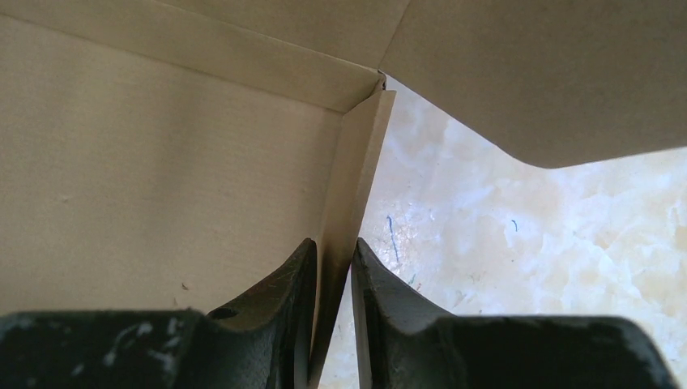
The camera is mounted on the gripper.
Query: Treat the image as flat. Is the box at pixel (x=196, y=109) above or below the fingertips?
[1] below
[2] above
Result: [2] above
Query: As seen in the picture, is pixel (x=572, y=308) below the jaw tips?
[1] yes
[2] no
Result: [1] yes
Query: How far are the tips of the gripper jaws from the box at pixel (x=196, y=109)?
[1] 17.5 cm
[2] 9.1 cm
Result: [2] 9.1 cm
